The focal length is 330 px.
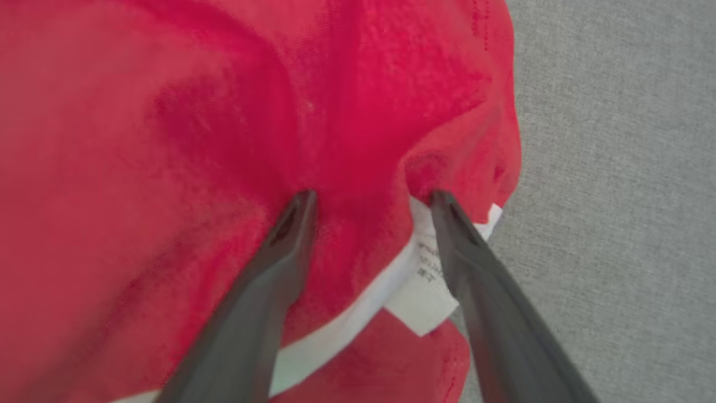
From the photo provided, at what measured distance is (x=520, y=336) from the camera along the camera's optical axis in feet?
0.205

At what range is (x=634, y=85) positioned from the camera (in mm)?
148

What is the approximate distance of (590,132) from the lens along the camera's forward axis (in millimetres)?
148

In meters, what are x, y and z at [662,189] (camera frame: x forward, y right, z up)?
(0.144, 0.145, 0.005)

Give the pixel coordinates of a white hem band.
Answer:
(329, 342)

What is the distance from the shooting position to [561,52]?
152 mm

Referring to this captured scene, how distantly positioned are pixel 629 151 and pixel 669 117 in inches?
1.15

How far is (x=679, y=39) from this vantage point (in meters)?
0.149

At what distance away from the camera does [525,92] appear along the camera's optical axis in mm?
152

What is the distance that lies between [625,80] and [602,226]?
7.5 centimetres

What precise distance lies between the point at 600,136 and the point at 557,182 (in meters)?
0.032

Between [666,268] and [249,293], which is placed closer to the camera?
[249,293]

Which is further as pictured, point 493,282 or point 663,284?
point 663,284

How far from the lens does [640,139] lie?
146mm

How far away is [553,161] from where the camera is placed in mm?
149

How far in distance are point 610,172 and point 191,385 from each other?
0.177 meters

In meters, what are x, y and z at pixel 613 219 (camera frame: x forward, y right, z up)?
(0.145, 0.119, -0.009)
